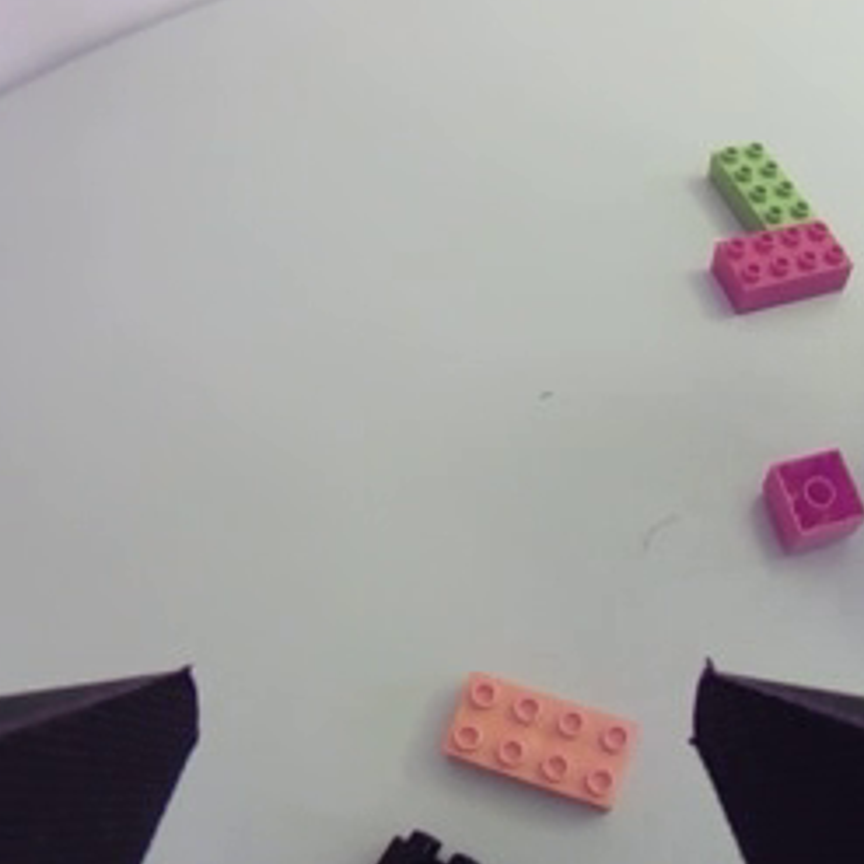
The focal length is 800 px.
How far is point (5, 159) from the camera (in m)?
0.503
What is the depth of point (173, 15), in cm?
56.3
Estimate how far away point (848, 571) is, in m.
0.289
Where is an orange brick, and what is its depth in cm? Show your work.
Position in the image: (526, 736)
Opposite edges: (456, 711), (625, 768)
Size in the image = √((625 − 456)² + (768 − 711)²) = 178 px
Actual size ≈ 6.2 cm
Distance from the camera = focal length × actual size / size in the image = 800 × 6.2 / 178 = 27.9 cm
